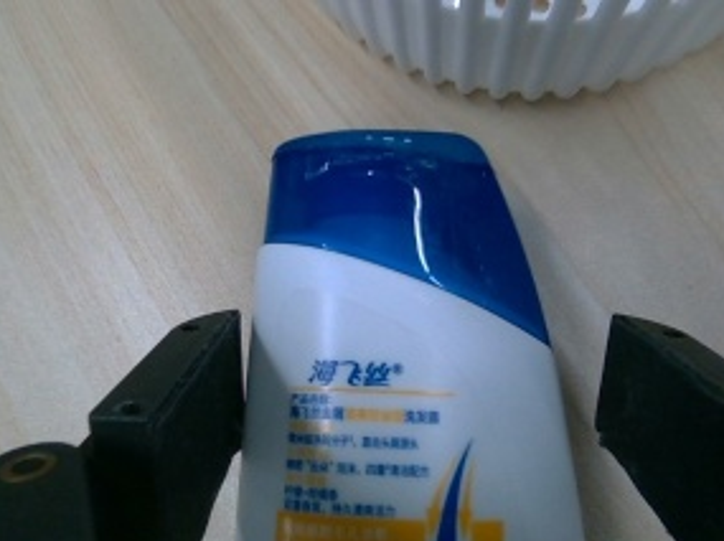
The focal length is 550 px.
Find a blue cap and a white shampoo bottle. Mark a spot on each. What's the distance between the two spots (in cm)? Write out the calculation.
Blue cap: at (402, 217), depth ≈ 9.1 cm
White shampoo bottle: at (415, 420), depth ≈ 8.5 cm
Difference in the image plane ≈ 3.2 cm
Depth difference = 9.1 − 8.5 = 0.6 cm
Total distance = √(difference in the image plane² + depth difference²) = √(3.2² + 0.6²) = 3.3 cm
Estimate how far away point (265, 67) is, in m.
0.14
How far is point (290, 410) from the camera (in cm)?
8.8
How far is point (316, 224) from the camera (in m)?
0.09
